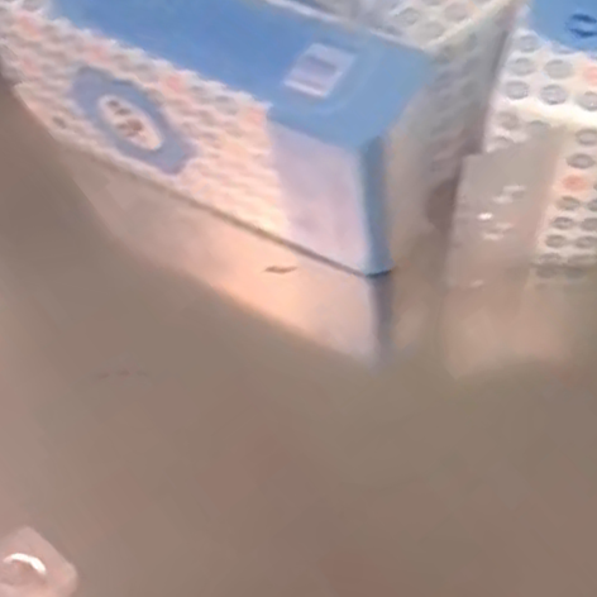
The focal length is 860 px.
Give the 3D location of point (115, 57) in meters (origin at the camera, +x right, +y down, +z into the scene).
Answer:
(-0.121, -0.160, 0.578)

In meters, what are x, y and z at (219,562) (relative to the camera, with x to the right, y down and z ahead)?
(-0.077, 0.259, 0.853)

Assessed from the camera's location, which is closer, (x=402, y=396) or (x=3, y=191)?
(x=402, y=396)

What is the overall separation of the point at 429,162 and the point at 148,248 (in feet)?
0.835

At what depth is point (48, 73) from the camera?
0.634 m

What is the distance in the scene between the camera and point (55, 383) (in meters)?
0.800

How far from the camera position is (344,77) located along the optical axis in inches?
21.10

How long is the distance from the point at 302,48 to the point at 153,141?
150 millimetres

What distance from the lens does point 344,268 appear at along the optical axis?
653 millimetres

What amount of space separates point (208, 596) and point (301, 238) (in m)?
0.403

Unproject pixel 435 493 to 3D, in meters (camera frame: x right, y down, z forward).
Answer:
(0.126, 0.179, 0.785)

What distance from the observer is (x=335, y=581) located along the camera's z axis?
32.42 inches

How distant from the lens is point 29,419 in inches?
31.65

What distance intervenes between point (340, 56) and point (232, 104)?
77 millimetres

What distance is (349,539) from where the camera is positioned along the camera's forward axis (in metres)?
0.821

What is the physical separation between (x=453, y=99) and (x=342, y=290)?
0.179 m

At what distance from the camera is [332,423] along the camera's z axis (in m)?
0.802

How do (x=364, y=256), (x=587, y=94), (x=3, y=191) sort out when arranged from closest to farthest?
1. (x=587, y=94)
2. (x=364, y=256)
3. (x=3, y=191)

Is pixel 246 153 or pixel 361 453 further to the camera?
pixel 361 453

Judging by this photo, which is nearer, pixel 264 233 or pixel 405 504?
pixel 264 233

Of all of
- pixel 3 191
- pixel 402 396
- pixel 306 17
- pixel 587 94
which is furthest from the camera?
pixel 3 191

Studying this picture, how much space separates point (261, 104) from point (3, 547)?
12.70 inches

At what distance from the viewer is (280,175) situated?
59.1 cm
